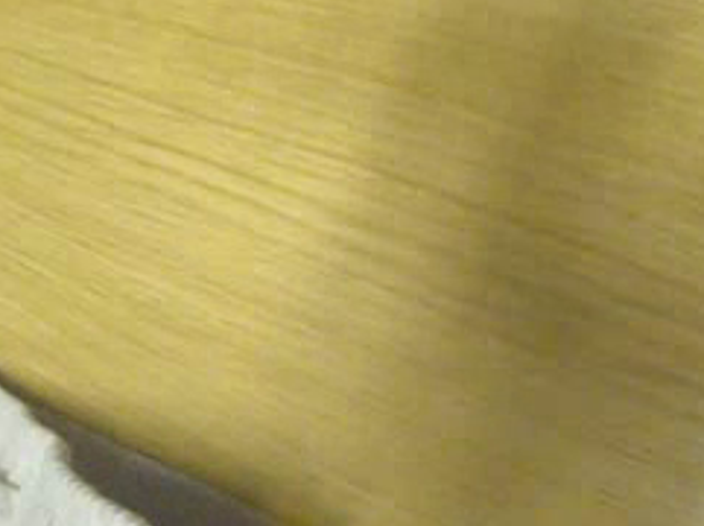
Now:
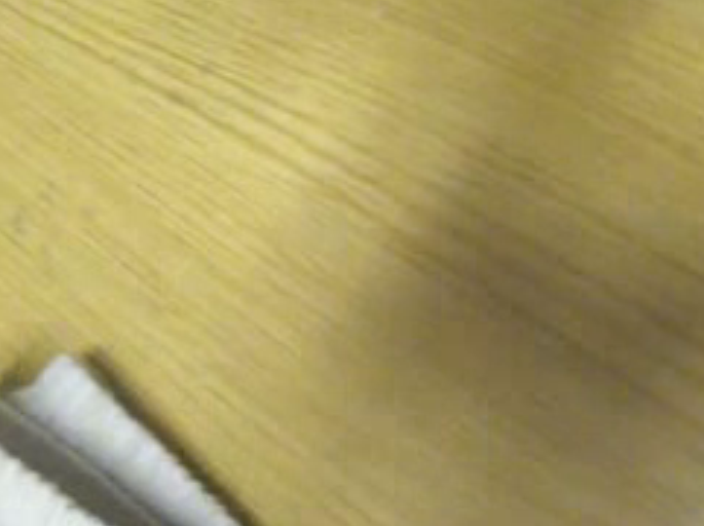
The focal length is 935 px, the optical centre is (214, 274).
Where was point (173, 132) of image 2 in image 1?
out of view
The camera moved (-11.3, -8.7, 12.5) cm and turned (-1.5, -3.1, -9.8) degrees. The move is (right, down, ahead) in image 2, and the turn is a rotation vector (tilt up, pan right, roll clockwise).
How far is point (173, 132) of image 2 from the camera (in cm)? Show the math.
Same point in image 1: out of view, so can't triangulate
Estimated depth ~ 20.9 cm
